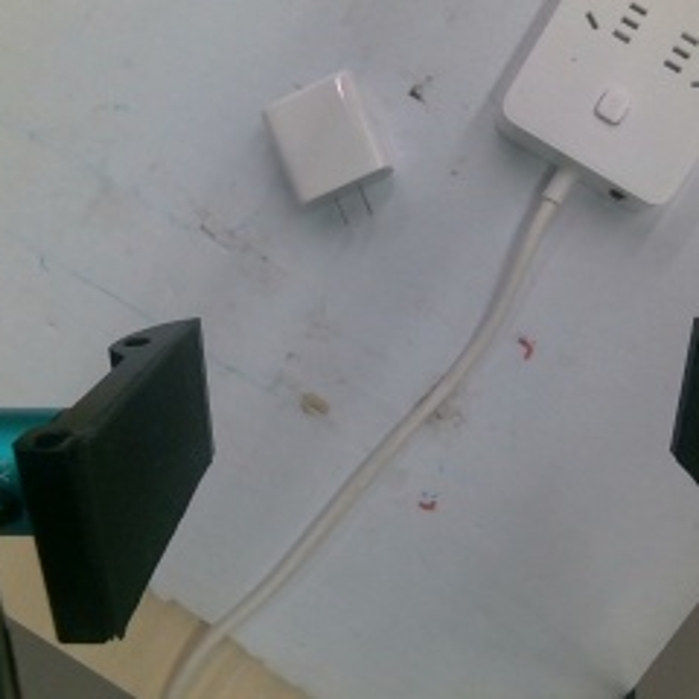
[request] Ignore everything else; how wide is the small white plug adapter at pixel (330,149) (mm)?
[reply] approximately 43 millimetres
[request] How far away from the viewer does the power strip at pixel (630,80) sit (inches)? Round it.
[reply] approximately 11 inches
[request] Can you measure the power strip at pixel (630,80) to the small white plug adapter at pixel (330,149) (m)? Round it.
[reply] approximately 0.13 metres
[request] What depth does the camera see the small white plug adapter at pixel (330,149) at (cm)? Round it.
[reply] approximately 29 centimetres
